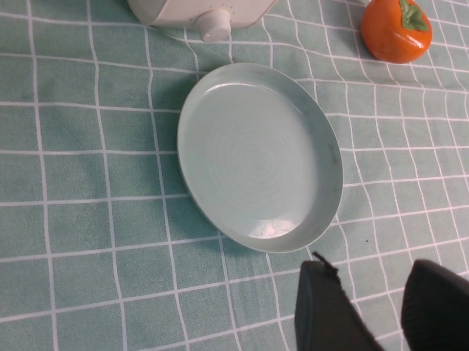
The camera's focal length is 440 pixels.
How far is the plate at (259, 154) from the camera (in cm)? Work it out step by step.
Actual size ≈ 18.8 cm
Edge pixels: (213, 70), (306, 245)
Apparent size = sqrt((306 - 213)^2 + (245 - 70)^2) = 198 px
Depth = focal length * actual size / apparent size = 440 * 18.8 / 198 = 41.8 cm
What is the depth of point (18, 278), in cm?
30.1
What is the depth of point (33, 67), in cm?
34.3
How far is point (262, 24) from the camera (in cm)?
48.8
